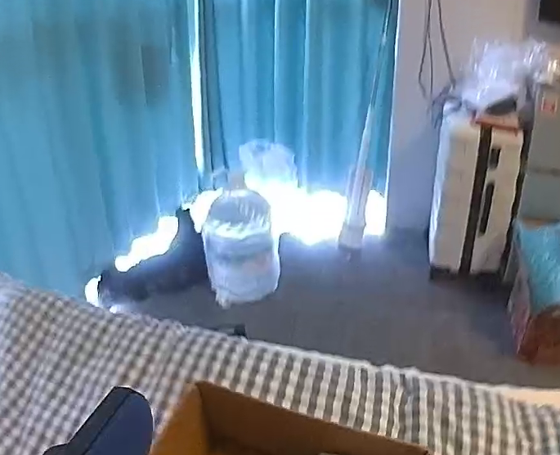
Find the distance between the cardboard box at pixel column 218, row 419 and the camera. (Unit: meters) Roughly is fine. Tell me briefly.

Maybe 0.5 m.

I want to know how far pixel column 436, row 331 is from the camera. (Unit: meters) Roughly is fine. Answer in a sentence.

Pixel column 436, row 331 sits about 1.6 m away.

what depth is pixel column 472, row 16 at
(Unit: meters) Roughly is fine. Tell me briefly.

Around 1.7 m.

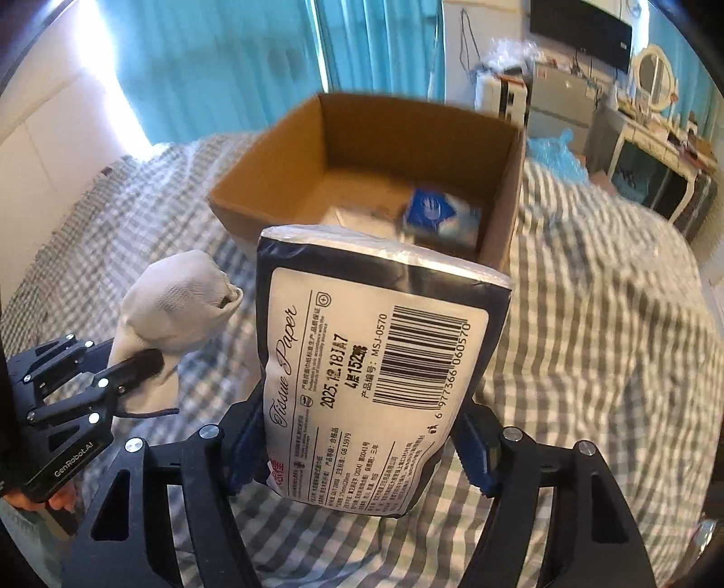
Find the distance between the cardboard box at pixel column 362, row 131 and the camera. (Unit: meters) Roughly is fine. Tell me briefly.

Maybe 0.3 m.

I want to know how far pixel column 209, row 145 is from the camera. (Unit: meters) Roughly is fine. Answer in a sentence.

Pixel column 209, row 145 sits about 0.5 m away.

